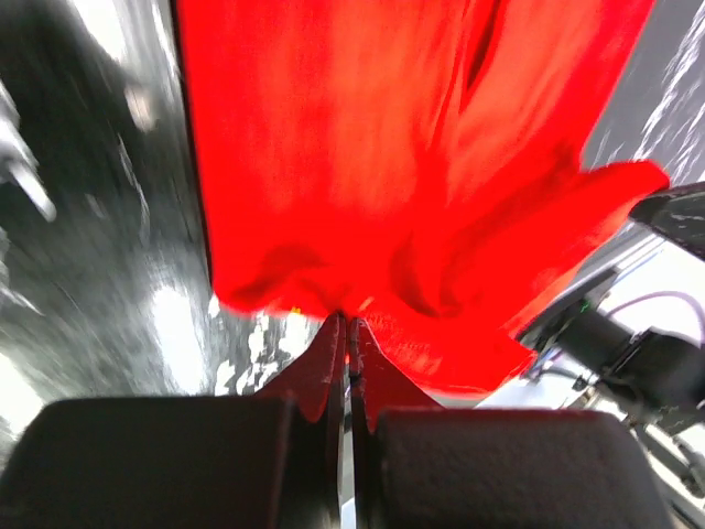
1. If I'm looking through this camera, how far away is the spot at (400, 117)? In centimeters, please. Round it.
17cm
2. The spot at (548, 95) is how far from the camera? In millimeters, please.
220mm
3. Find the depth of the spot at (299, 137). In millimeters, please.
144mm
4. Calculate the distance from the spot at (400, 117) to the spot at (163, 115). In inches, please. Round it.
4in
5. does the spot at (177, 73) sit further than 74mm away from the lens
yep
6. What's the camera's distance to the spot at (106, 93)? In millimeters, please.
103mm
